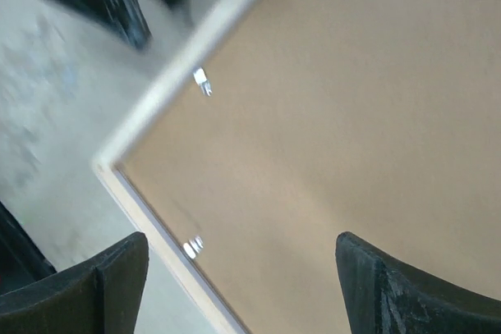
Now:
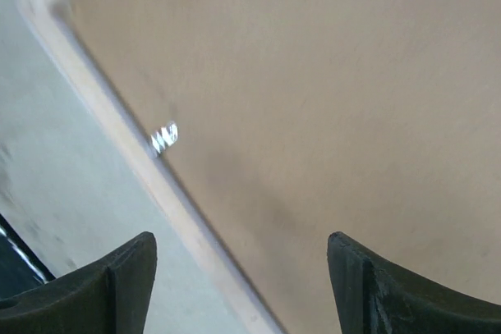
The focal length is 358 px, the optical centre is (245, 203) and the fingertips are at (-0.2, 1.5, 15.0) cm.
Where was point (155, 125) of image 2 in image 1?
[186, 239]
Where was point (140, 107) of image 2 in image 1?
[175, 226]
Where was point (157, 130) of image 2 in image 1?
[187, 243]
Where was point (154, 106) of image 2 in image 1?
[184, 225]
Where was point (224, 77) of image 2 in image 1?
[232, 200]
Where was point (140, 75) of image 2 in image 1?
[172, 204]
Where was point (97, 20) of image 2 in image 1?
[142, 169]
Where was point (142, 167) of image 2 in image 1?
[179, 272]
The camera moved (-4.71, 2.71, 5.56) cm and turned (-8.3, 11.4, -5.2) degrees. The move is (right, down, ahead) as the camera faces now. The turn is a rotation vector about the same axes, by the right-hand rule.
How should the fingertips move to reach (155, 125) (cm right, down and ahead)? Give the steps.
Same point in image 1: (186, 239)
Lens distortion: small
Without the rotation = (186, 239) rotated by (8.3, -11.4, 5.2) degrees = (109, 178)
Disparity in y = 178 − 125 = 53 px
Pixels from centre = 178 − 203 = -25 px
Depth = (focal length × move down − pixels from centre × move ahead) ÷ disparity = (358 × 2.71 − (-25) × 5.56) ÷ 53 = (970.18 − (-139)) ÷ 53 = 1109.18 ÷ 53 = 20.9 cm
Right of the camera = (x − centre x) × depth ÷ focal length = (155 − 245) × 20.9 ÷ 358 = -5.3 cm
Down from the camera = (y − centre y) × depth ÷ focal length = (125 − 203) × 20.9 ÷ 358 = -4.6 cm
Offset = (right, down, depth) − fingertips = (-5.3, -4.6, 20.9) − (-0.2, 1.5, 15.0) = (-5.1, -6.1, 5.9) cm
Between the fingers? no
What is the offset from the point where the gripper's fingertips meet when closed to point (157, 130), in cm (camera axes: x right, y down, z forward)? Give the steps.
Same point in image 1: (187, 243)
Lens distortion: small
Without the rotation = (187, 243) rotated by (8.3, -11.4, 5.2) degrees = (110, 183)
Disparity in y = 183 − 130 = 53 px
Pixels from centre = 183 − 203 = -20 px
Depth = (focal length × move down − pixels from centre × move ahead) ÷ disparity = (358 × 2.71 − (-20) × 5.56) ÷ 53 = (970.18 − (-111.2)) ÷ 53 = 1081.38 ÷ 53 = 20.4 cm
Right of the camera = (x − centre x) × depth ÷ focal length = (157 − 245) × 20.4 ÷ 358 = -5.0 cm
Down from the camera = (y − centre y) × depth ÷ focal length = (130 − 203) × 20.4 ÷ 358 = -4.2 cm
Offset = (right, down, depth) − fingertips = (-5.0, -4.2, 20.4) − (-0.2, 1.5, 15.0) = (-4.8, -5.7, 5.4) cm
Between the fingers? no
